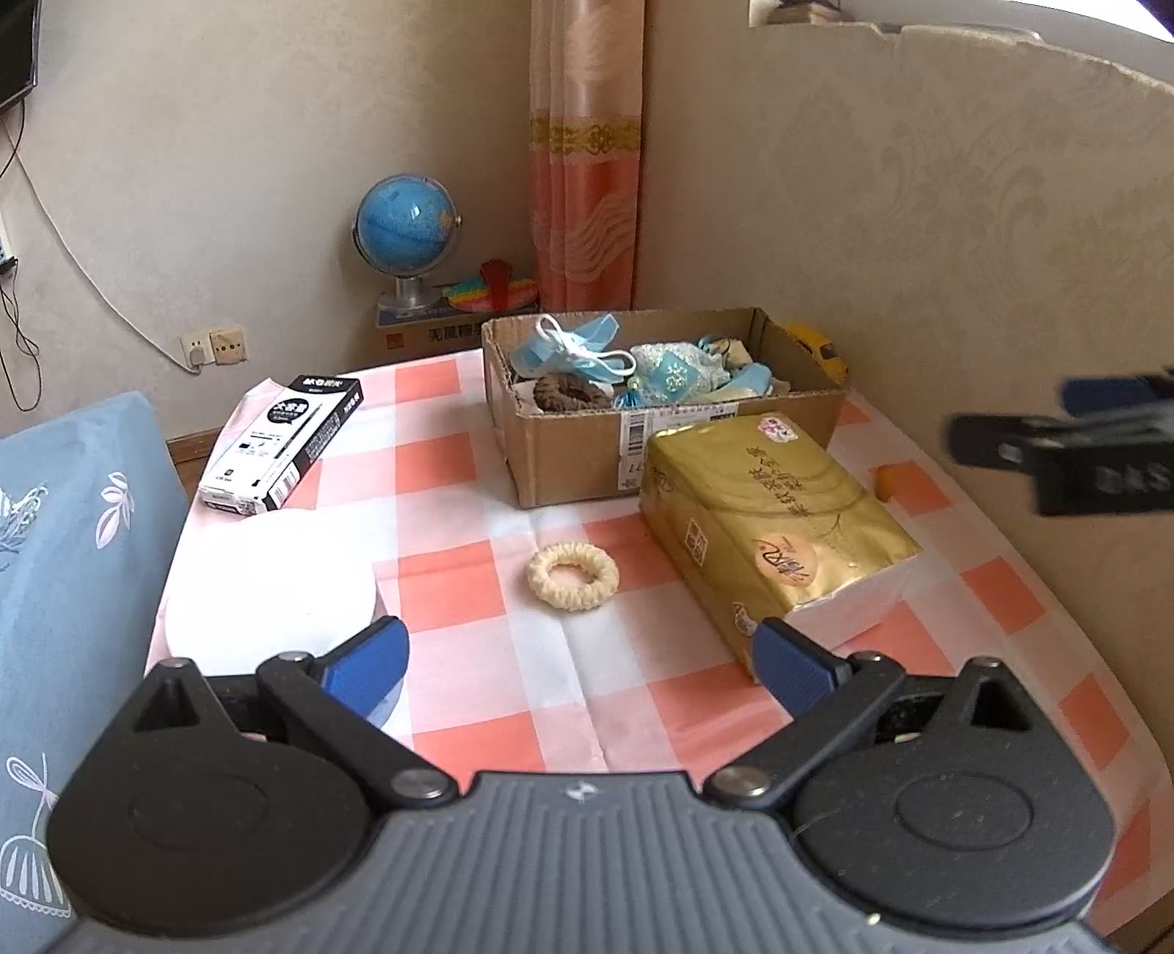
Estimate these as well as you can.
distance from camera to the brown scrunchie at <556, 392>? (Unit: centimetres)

31.4 centimetres

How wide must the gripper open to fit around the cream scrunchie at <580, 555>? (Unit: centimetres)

4.7 centimetres

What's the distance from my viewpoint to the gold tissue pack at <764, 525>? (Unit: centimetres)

23.9 centimetres

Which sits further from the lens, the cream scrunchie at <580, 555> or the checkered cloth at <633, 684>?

the cream scrunchie

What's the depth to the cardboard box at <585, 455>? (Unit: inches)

12.2 inches

